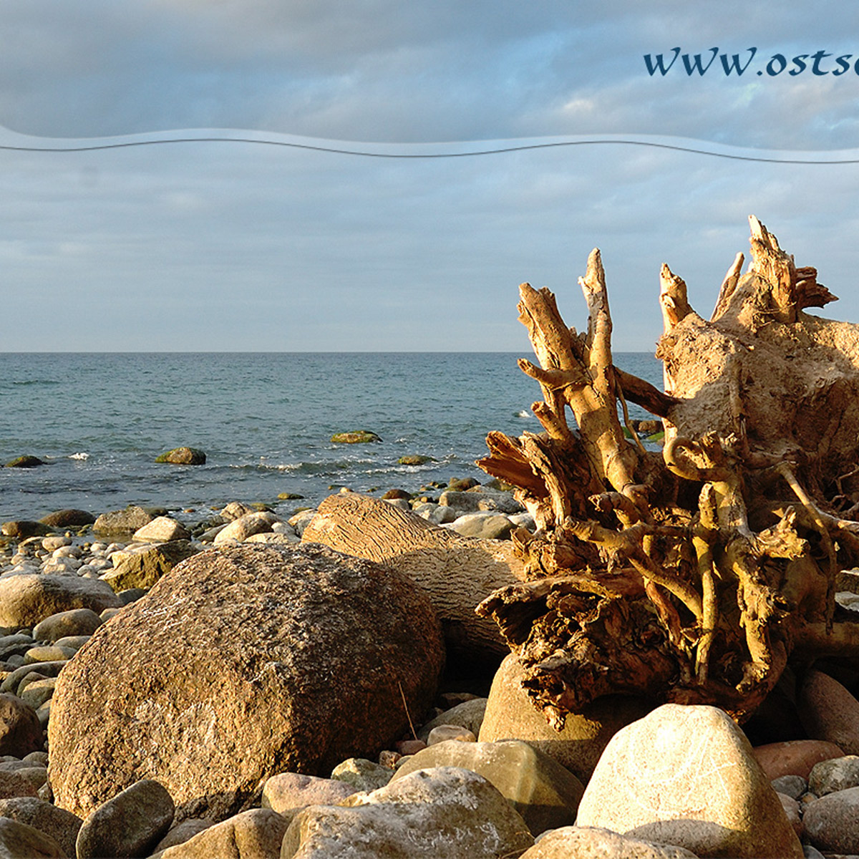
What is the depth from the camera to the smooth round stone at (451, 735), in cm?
455.5
